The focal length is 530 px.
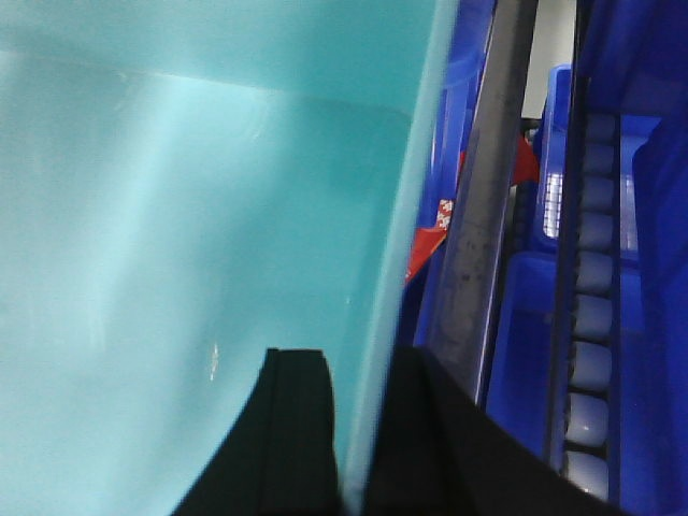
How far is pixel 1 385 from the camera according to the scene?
8.06 inches

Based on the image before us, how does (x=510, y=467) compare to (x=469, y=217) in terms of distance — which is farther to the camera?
(x=469, y=217)

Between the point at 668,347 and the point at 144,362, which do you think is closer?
the point at 144,362

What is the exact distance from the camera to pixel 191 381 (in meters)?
0.210

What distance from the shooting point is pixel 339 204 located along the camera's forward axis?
212 millimetres

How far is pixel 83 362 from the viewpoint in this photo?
0.209 meters

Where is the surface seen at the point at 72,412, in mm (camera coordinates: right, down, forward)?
(-104, 66, 205)

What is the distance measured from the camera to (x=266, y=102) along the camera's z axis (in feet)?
0.741

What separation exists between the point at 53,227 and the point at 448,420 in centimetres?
19.1

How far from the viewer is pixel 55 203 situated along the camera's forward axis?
0.219 metres

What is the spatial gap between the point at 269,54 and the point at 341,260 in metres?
0.087

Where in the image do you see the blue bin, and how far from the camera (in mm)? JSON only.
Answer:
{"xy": [161, 214], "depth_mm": 215}

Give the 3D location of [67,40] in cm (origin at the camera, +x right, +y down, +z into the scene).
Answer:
(-11.4, -8.3, 22.2)

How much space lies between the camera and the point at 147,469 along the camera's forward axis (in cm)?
20.3

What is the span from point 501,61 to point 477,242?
0.449 feet

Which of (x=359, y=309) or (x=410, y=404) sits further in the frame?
(x=359, y=309)

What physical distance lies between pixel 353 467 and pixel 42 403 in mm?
175

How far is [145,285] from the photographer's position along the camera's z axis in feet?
0.695
